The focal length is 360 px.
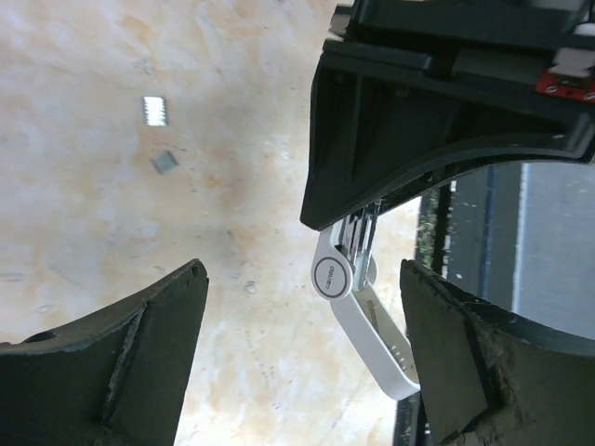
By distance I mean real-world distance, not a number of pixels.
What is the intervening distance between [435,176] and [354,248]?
53 millimetres

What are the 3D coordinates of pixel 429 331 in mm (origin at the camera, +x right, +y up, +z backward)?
(40, -34, -115)

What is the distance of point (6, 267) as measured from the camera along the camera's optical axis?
0.672 feet

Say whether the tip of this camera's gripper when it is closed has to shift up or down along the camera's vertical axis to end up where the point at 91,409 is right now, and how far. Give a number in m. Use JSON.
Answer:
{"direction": "down", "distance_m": 0.017}

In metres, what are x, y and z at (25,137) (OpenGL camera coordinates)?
(-0.163, 0.051, -0.211)

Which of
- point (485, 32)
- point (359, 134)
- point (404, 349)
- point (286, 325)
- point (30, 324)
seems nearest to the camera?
point (485, 32)

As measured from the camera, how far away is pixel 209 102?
0.265m

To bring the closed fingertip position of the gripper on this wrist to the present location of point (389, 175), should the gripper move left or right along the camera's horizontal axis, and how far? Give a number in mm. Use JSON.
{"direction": "right", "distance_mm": 34}

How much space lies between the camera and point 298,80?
302mm

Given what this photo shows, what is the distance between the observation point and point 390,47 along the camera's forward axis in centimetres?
13.7

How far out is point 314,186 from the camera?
0.584ft

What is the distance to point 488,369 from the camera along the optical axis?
7.7 centimetres

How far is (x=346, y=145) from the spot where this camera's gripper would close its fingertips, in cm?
5.9

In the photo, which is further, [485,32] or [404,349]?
[404,349]

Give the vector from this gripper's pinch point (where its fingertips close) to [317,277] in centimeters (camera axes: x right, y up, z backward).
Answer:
(0.7, -0.9, -4.3)

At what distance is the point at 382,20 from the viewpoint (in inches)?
5.02

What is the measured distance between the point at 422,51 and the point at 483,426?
0.115 meters

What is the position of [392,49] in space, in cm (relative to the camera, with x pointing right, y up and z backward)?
(3.2, 6.1, -12.6)

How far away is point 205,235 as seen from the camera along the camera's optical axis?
0.260 metres

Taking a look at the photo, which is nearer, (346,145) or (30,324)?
(346,145)

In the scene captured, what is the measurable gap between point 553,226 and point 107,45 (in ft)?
1.713

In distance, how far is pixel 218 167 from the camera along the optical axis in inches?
10.48

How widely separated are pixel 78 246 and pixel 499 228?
16.23 inches

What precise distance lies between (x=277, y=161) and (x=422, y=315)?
0.196 meters

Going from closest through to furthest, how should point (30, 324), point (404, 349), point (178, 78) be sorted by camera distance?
point (404, 349), point (30, 324), point (178, 78)

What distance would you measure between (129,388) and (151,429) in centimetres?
1.9
